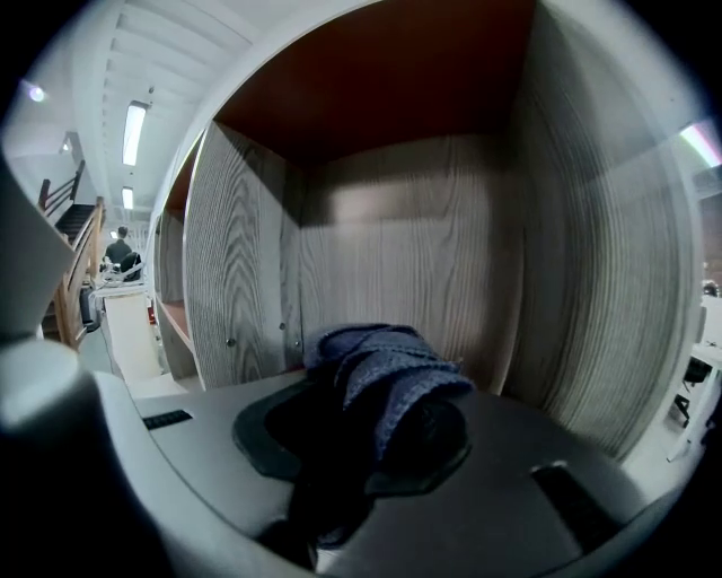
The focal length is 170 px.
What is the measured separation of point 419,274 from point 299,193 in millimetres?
184

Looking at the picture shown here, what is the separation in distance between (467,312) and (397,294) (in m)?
0.070

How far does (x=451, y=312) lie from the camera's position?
14.9cm

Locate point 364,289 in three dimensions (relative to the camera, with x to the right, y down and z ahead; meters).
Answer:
(0.007, 0.006, 0.186)

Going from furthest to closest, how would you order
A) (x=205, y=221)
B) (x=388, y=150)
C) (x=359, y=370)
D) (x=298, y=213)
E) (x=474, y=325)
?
(x=298, y=213) → (x=388, y=150) → (x=474, y=325) → (x=205, y=221) → (x=359, y=370)

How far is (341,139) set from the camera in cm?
15.1

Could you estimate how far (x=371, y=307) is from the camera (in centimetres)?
18.3

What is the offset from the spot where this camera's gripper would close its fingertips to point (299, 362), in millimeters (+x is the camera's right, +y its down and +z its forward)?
(-76, 59, 116)

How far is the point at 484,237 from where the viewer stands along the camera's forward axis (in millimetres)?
131

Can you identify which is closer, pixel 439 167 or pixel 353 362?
pixel 353 362

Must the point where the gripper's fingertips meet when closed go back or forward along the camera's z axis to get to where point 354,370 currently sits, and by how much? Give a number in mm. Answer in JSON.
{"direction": "back", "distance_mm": 25}

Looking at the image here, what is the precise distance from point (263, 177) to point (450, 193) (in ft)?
0.638

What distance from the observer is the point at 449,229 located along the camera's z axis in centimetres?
14.5

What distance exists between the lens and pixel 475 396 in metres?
0.052

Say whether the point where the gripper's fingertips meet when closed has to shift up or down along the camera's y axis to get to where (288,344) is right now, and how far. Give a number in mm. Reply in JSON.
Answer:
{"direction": "down", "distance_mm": 25}

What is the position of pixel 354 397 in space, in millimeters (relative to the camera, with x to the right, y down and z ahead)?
(-2, 55, 73)

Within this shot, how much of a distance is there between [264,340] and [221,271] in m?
0.087

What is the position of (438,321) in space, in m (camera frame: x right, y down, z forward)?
(0.078, 0.036, 0.155)

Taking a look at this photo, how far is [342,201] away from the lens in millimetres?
190

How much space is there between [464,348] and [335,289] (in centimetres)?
15.2

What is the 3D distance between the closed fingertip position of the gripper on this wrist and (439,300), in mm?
103

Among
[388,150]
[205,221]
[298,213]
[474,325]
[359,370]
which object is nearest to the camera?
[359,370]

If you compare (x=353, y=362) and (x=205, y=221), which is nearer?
(x=353, y=362)

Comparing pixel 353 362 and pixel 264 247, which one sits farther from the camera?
pixel 264 247

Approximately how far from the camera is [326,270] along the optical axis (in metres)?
0.205

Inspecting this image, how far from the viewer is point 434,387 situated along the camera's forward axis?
61 millimetres
